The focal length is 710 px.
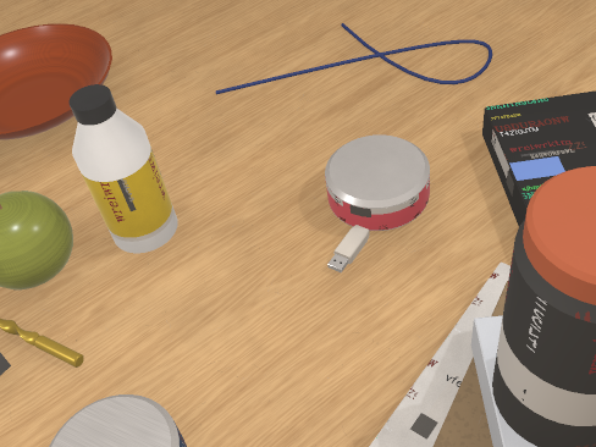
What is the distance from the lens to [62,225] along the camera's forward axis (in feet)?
1.81

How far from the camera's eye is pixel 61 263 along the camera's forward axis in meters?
0.55

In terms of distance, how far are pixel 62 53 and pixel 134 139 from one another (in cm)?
31.8

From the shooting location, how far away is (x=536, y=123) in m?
0.58

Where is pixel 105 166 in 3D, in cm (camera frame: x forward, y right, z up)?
(51.3, -13.9, 4.1)

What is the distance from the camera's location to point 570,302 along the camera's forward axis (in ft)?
0.83

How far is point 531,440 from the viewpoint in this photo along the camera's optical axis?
1.079 ft

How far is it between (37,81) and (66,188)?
183 millimetres

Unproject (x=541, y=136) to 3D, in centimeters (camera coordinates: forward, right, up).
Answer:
(57.5, 19.9, 7.1)

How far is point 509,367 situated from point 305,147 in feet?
1.23

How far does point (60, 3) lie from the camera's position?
887 mm

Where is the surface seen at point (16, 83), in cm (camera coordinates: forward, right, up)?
(76.9, -30.5, 15.2)

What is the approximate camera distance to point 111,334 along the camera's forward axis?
533 millimetres

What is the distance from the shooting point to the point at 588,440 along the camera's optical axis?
31.4 centimetres

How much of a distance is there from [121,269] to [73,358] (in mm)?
90

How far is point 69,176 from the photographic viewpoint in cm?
66.1
